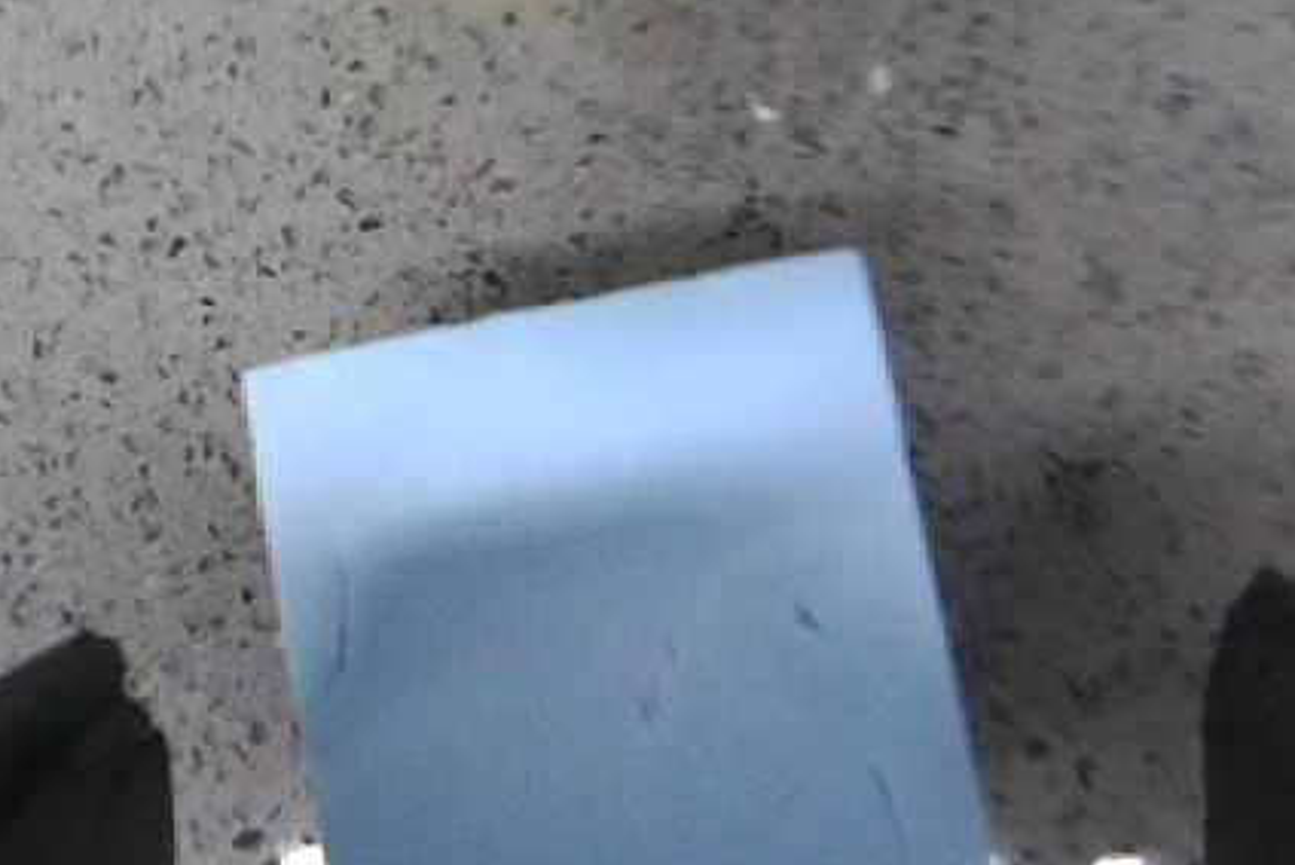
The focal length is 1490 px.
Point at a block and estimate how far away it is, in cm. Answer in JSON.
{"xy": [630, 692], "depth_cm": 13.3}
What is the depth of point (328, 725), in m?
0.13
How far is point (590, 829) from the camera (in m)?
0.13
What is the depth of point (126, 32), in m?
0.20
